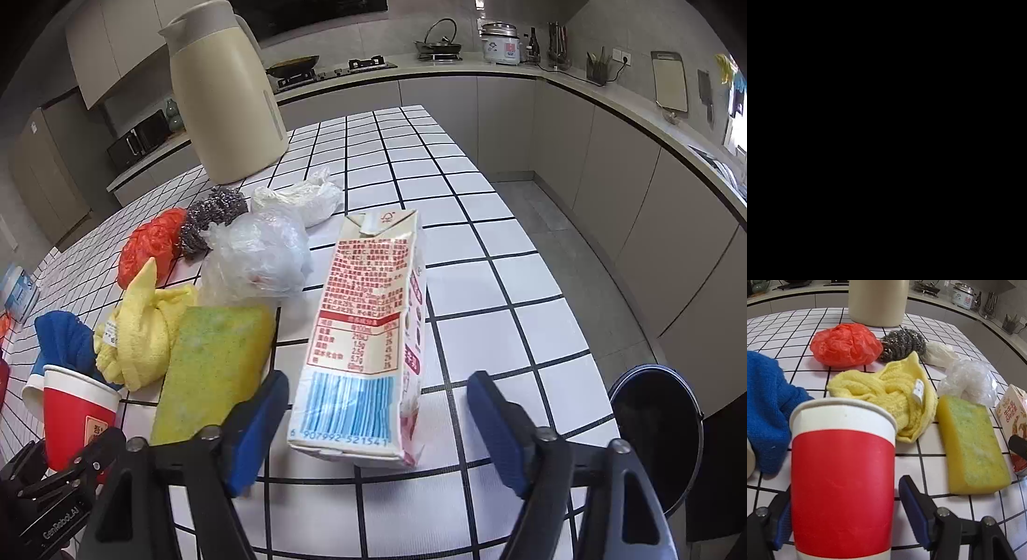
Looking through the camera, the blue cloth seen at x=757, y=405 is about 3.9 inches away.
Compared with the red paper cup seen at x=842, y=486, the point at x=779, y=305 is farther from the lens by 39.8 inches.
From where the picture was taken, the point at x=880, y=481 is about 3.1 inches away.
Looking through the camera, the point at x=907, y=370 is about 6.3 inches away.
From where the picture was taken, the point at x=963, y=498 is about 5.2 inches away.
